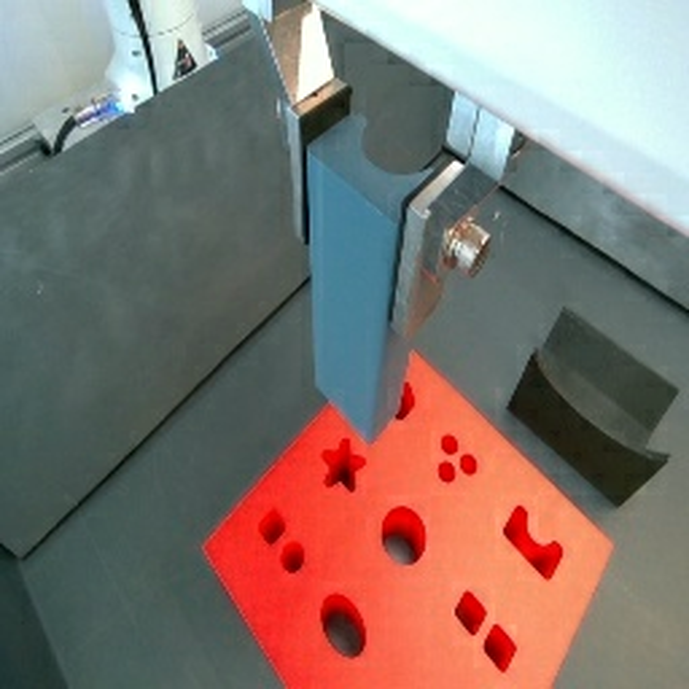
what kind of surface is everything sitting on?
It's a flat, dark grey surface with grey walls around it.
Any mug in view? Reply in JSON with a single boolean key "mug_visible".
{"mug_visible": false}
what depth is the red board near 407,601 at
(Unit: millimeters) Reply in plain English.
Seen from the camera, the red board near 407,601 lies at a depth of 307 millimetres.
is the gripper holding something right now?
Yes, it has a blue block between its fingers.
